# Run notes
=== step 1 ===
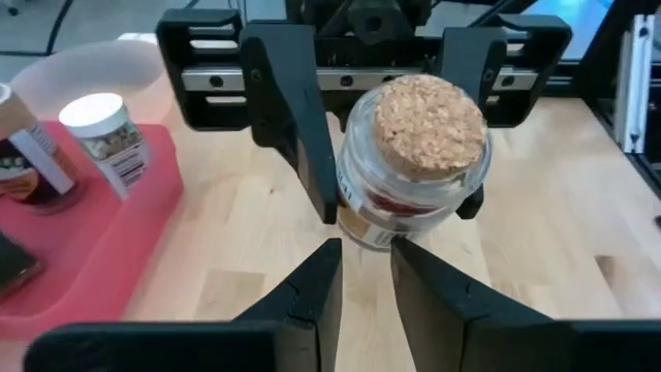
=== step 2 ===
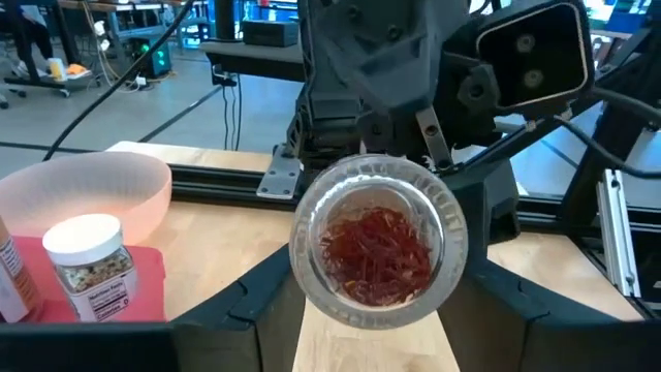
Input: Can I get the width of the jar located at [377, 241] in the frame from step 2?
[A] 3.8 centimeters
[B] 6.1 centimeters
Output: [A]
